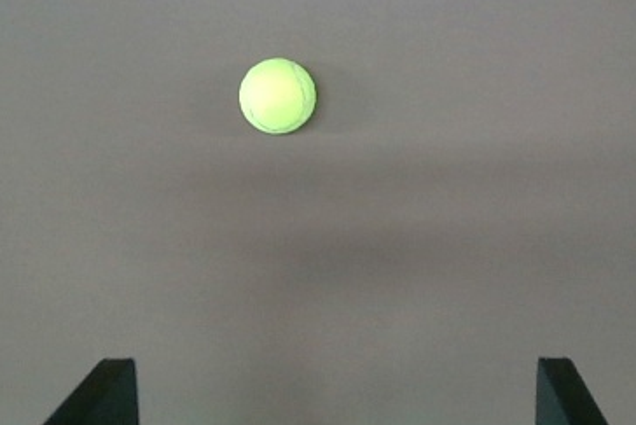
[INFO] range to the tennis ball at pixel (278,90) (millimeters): 583
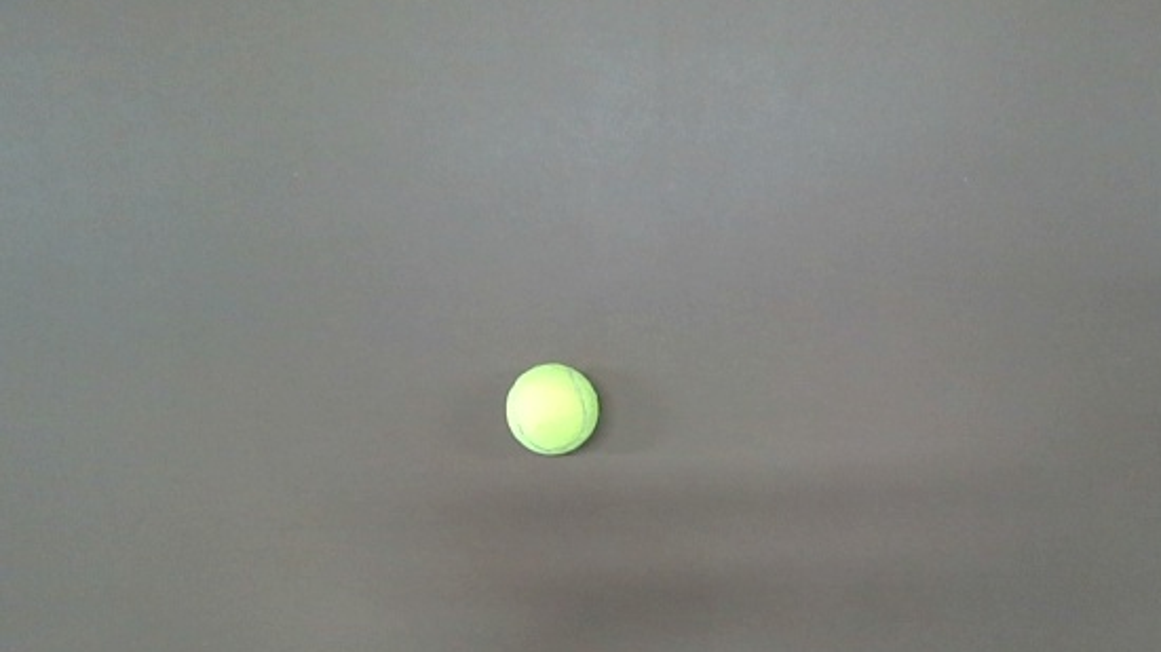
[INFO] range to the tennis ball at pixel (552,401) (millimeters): 583
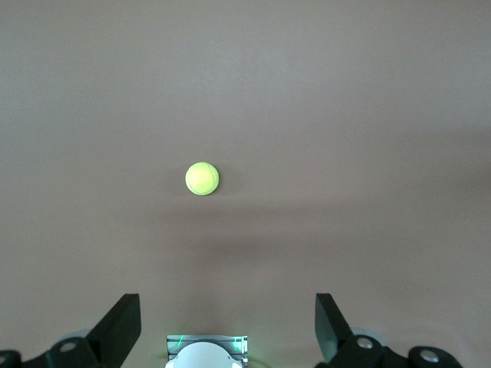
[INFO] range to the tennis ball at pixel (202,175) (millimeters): 583
